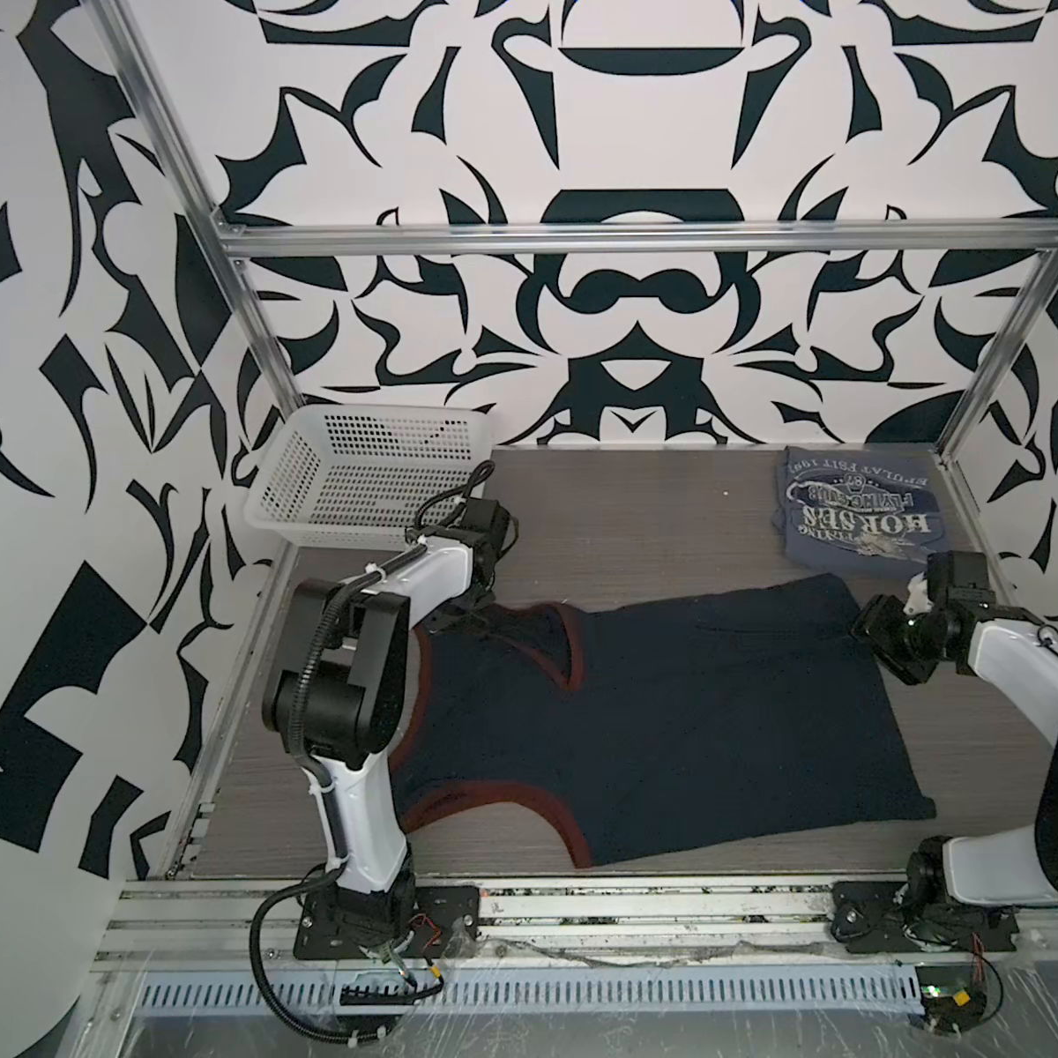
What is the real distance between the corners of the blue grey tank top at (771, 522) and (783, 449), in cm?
16.5
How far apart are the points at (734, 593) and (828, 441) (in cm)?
42.0
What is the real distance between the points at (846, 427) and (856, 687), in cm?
52.5
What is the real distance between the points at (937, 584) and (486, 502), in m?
0.544
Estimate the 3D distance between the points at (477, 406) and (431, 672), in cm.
49.9
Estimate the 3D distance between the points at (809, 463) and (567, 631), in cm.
52.6
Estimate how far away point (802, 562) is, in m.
1.069
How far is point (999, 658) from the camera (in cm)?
61.1
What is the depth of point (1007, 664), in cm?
60.0
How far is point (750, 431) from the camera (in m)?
1.268
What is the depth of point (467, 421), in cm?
115.1
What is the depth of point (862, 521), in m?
1.108
